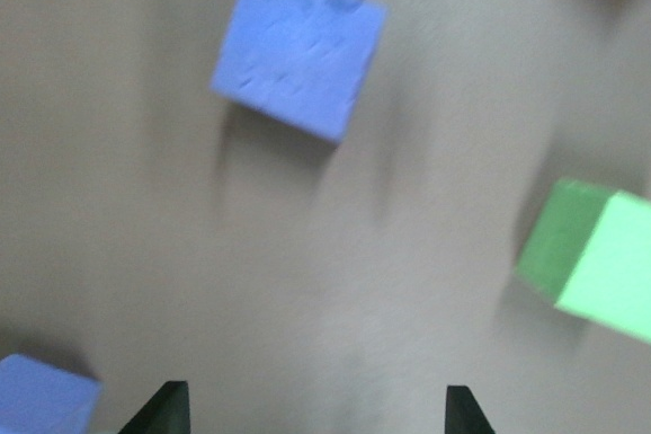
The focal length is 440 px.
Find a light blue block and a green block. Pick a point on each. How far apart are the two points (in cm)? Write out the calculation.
Light blue block: at (299, 52), depth ≈ 18.9 cm
Green block: at (613, 259), depth ≈ 20.8 cm
Difference in the image plane ≈ 17.4 cm
Depth difference = 20.8 - 18.9 = 1.9 cm
Distance = sqrt(difference in the image plane^2 + depth difference^2) = sqrt(17.4^2 + 1.9^2) = 17.5 cm
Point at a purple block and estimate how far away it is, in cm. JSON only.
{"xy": [33, 407], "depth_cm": 25.5}
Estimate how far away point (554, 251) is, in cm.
23.2
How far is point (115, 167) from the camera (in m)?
0.257
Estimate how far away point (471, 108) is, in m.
0.251
